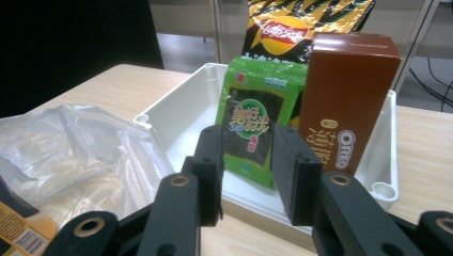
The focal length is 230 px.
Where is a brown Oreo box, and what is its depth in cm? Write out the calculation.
Pixel: (347, 96)
Edges: (304, 94), (381, 108)
Apparent size = sqrt((381 - 304)^2 + (108 - 94)^2) = 78 px
Real size: about 5.2 cm
Depth = focal length * real size / apparent size = 230 * 5.2 / 78 = 15.3 cm
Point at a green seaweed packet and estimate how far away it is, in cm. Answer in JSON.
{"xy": [261, 100], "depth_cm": 28.7}
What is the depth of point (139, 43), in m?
1.460
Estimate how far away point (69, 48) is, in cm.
125.0
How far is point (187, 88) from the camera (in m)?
0.380
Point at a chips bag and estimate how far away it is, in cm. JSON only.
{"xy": [289, 27], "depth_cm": 28.5}
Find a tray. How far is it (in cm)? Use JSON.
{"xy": [182, 112], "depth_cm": 38.0}
